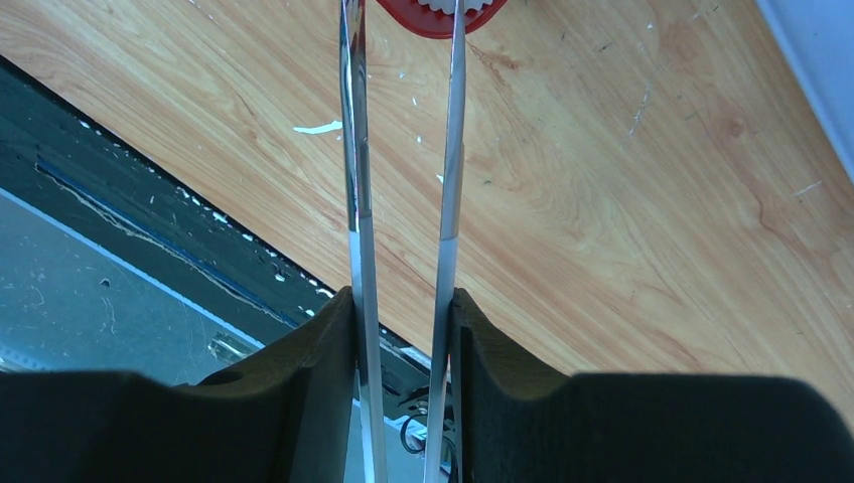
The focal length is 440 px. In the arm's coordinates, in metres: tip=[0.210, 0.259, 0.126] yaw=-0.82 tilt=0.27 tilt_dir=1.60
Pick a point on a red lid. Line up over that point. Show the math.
Red lid: at (425, 22)
Where the gripper would land: (453, 149)
Error right in the picture ≈ -0.003 m
Error up in the picture ≈ 0.075 m
Picture right, in the arm's axes = (cos(yaw), sin(yaw)) = (cos(-0.82), sin(-0.82)) = (0.682, -0.731)
Picture up, in the arm's axes = (-sin(yaw), cos(yaw)) = (0.731, 0.682)
Move = error right · picture right + error up · picture up = -0.003 · (0.682, -0.731) + 0.075 · (0.731, 0.682) = (0.053, 0.053) m
Target = tip + move = (0.210, 0.259) + (0.053, 0.053) = (0.263, 0.312) m
Length of the move = √(0.053² + 0.053²) = 0.075 m
Lined up already (within 0.02 m)? 0.075 ≥ 0.02, so no
